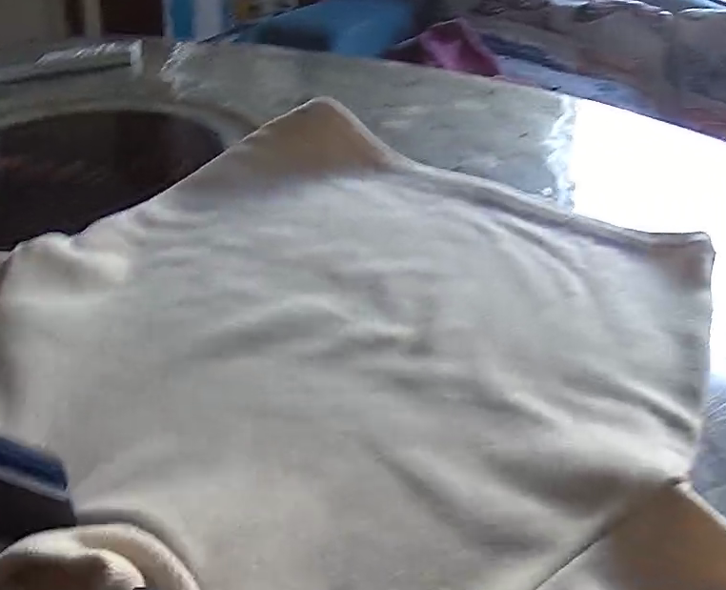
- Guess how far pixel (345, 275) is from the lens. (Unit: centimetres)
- ~29.2 centimeters
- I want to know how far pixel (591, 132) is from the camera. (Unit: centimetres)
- ~51.5 centimeters
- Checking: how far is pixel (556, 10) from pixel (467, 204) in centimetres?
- ~150.7 centimeters
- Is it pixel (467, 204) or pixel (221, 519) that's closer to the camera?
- pixel (221, 519)
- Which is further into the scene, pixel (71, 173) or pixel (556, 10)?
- pixel (556, 10)
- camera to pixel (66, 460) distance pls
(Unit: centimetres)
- ~19.4 centimeters
